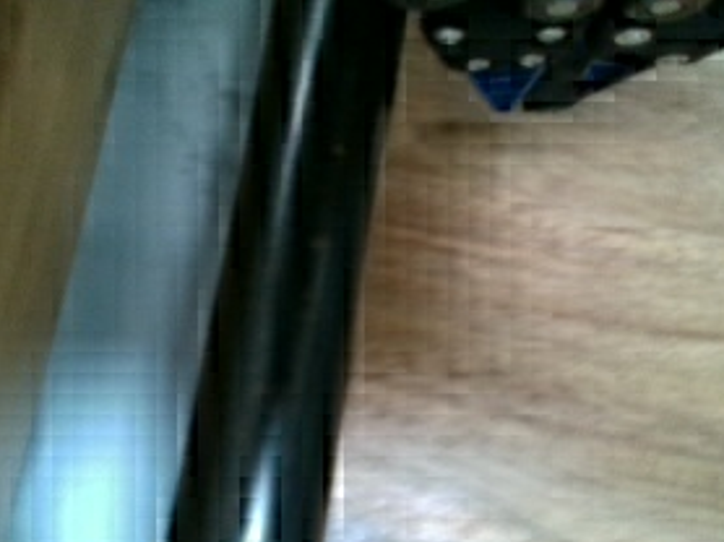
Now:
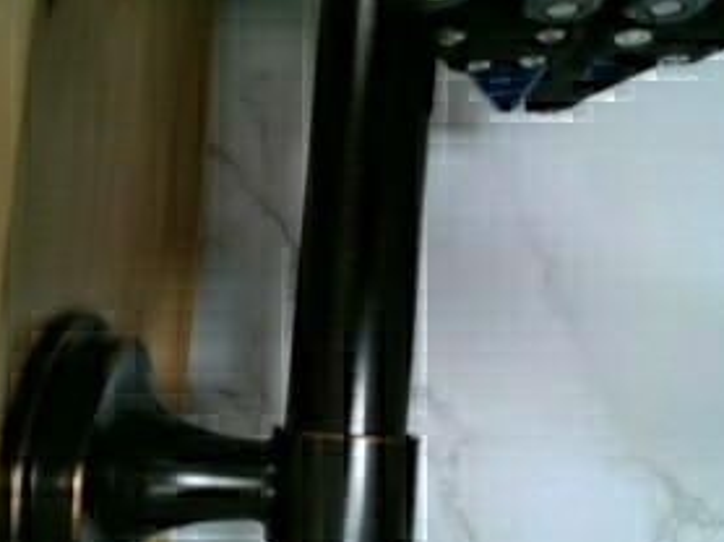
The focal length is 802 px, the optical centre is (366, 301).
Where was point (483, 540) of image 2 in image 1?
out of view
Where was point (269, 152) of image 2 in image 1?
out of view
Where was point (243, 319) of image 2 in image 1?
out of view
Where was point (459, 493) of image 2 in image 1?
out of view
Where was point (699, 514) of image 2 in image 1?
out of view
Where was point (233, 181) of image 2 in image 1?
out of view
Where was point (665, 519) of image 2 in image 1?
out of view
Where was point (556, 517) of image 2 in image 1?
out of view
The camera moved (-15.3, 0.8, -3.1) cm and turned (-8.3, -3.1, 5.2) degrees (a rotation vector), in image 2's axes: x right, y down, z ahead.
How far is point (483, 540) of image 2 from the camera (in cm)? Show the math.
In image 1: out of view, so can't triangulate
Depth ≈ 21.9 cm
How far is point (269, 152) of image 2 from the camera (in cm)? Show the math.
In image 1: out of view, so can't triangulate
Depth ≈ 22.4 cm
